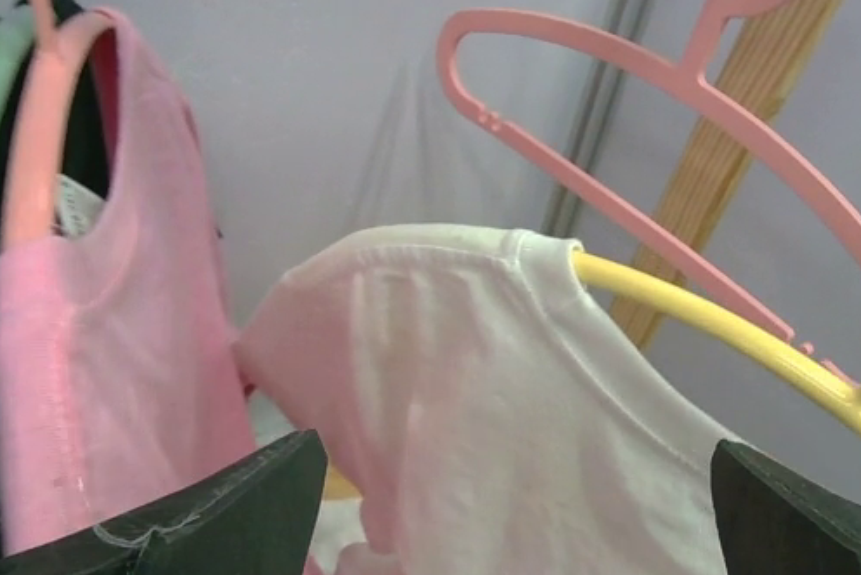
Distance the end effector must still advance to draw level with the t-shirt at 538,572?
a. 32 millimeters
b. 59 millimeters
a
How much lateral travel brings the tool tip in line with the t-shirt at 538,572? No need to be exact.
7 millimeters right
